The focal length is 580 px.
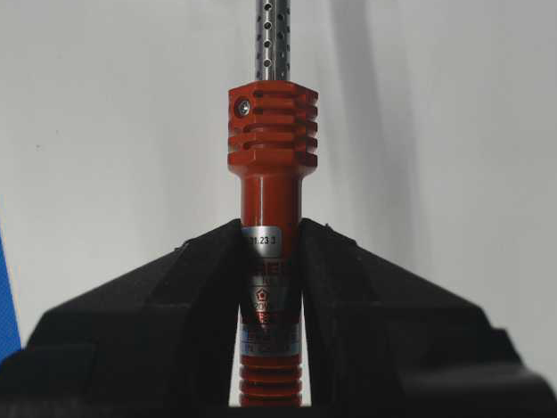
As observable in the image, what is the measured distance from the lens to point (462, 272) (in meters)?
0.221

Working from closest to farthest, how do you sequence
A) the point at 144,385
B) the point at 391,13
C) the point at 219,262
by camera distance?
the point at 144,385 → the point at 219,262 → the point at 391,13

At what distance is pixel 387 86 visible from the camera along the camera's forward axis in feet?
0.692

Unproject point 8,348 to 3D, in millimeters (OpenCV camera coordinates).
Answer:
(-104, 54, 222)

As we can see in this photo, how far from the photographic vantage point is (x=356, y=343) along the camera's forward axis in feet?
0.247

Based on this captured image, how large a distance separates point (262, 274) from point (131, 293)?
62 mm

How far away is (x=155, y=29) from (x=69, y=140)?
51mm

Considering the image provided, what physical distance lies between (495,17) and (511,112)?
0.035 metres

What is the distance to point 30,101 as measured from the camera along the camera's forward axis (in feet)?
0.684

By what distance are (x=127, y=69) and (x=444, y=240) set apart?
0.435 ft

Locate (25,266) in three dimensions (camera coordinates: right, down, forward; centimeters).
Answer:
(-9.5, 2.2, 21.7)

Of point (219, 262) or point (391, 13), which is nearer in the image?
point (219, 262)

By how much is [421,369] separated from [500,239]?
163 millimetres

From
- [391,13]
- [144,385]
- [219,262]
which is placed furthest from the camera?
[391,13]

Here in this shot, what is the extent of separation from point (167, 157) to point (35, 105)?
0.051 meters

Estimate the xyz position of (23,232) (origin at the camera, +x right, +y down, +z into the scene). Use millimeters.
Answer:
(-95, 9, 215)

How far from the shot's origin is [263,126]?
0.495 feet

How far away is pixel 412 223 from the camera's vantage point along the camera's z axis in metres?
0.218

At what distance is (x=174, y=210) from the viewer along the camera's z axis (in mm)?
215

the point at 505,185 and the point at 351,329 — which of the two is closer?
the point at 351,329

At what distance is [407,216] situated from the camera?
218mm

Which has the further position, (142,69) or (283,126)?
(142,69)

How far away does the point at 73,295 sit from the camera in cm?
21.9
